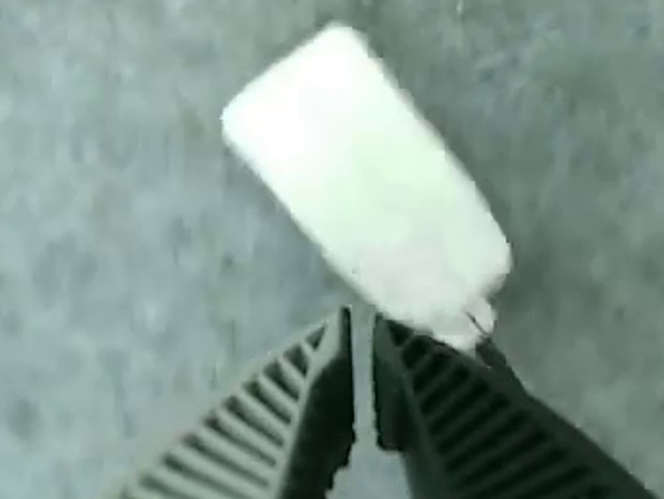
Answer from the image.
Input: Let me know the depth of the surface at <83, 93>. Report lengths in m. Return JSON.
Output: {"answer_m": 0.164}
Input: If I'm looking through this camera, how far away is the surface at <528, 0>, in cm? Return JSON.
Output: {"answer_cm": 16.0}
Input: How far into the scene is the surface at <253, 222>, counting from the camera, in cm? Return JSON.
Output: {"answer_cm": 16.5}
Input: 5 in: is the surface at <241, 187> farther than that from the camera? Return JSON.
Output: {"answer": true}
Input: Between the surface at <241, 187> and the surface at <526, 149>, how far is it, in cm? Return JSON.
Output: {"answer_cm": 5.4}
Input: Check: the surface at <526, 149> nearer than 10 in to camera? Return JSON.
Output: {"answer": true}
